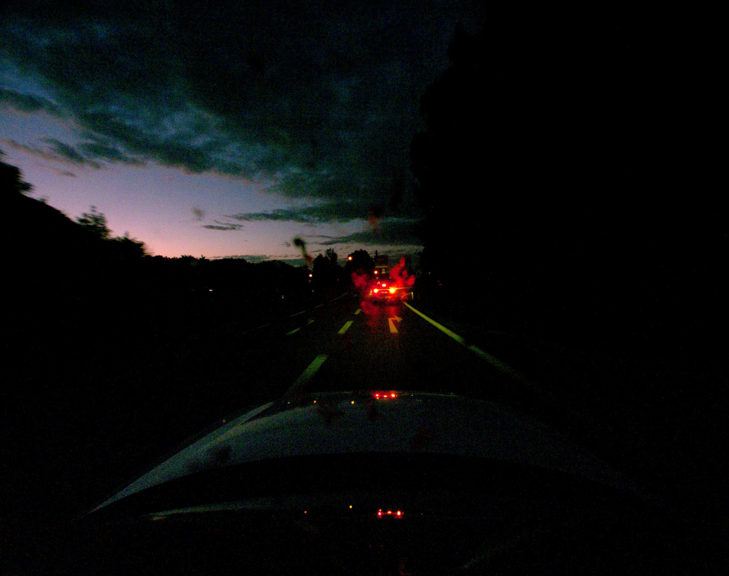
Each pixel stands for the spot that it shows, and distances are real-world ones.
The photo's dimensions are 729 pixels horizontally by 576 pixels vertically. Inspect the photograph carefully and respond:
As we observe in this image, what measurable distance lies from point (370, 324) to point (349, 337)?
2.72 m

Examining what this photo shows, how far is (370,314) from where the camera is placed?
49.4 ft

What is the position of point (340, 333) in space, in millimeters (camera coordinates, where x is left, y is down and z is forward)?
(961, 1541, 8998)

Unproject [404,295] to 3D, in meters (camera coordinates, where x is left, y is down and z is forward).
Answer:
(-4.27, 1.13, 33.25)

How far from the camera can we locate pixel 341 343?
748 cm

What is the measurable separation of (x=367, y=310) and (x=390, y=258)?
34.1m

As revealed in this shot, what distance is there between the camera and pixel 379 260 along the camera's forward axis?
164 ft

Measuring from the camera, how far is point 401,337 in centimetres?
822

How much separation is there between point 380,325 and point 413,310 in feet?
21.8

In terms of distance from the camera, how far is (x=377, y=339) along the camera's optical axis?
7.99 metres

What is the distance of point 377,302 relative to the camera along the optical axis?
23638 mm

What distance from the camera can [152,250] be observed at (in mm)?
35319

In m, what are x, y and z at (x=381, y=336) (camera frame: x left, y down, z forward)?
(-0.36, 1.53, 8.52)

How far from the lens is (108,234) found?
2991cm

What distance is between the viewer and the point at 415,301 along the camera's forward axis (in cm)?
2511
